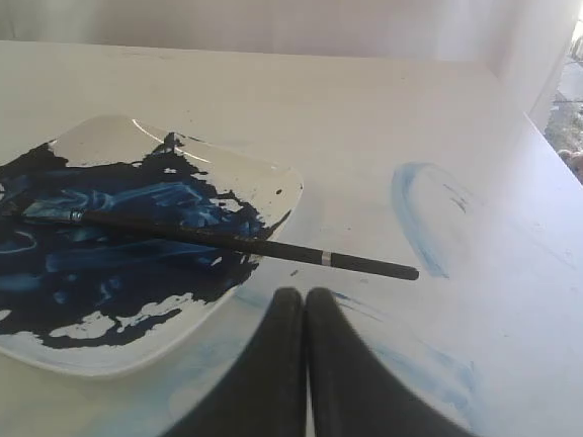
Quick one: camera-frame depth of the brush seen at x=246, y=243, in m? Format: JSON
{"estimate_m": 0.346}
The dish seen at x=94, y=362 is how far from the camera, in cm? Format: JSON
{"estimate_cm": 27.6}
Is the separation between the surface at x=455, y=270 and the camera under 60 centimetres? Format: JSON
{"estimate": true}
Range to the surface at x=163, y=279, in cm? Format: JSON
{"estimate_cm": 33.7}
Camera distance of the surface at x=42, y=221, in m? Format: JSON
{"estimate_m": 0.379}
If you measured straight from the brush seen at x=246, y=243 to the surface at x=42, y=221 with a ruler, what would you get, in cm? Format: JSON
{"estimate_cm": 16.0}
